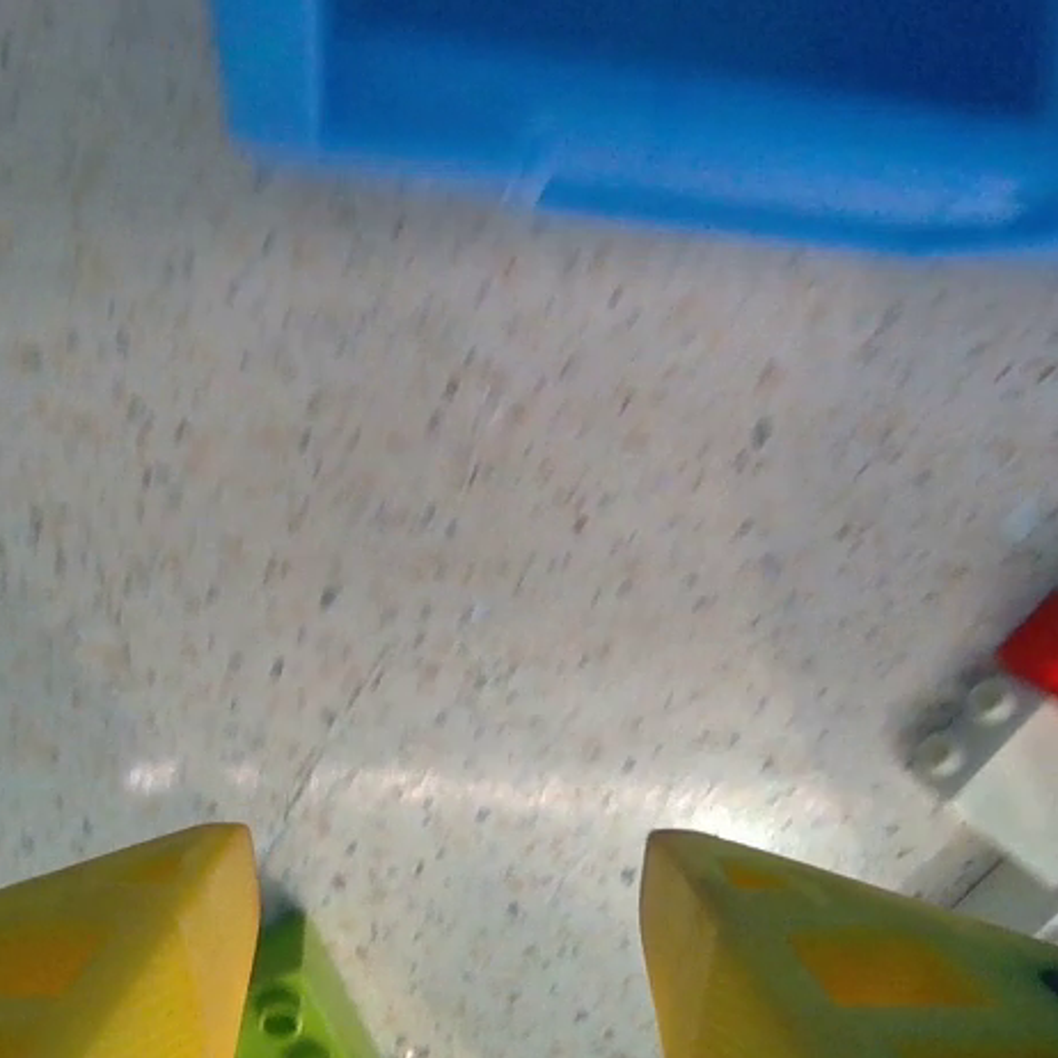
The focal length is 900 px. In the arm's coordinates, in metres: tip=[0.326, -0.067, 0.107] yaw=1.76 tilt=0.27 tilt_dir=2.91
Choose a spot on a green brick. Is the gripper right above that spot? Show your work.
Green brick: pixel (287, 1031)
Where the gripper would land: (398, 608)
Error right in the image ≈ -0.026 m
Error up in the image ≈ -0.088 m
Image right, in the arm's axes = (cos(yaw), sin(yaw)) = (cos(1.76), sin(1.76)) = (-0.188, 0.982)
Image up, in the arm's axes = (-sin(yaw), cos(yaw)) = (-0.982, -0.188)
Move = error right · image right + error up · image up = -0.026 · (-0.188, 0.982) + (-0.088) · (-0.982, -0.188) = (0.091, -0.009) m
Goal = tip + move = (0.326, -0.067) + (0.091, -0.009) = (0.417, -0.076) m
Distance to move = √(0.091² + (-0.009)²) = 0.091 m
Lined up (within 0.02 m)? 0.091 ≥ 0.02, so no
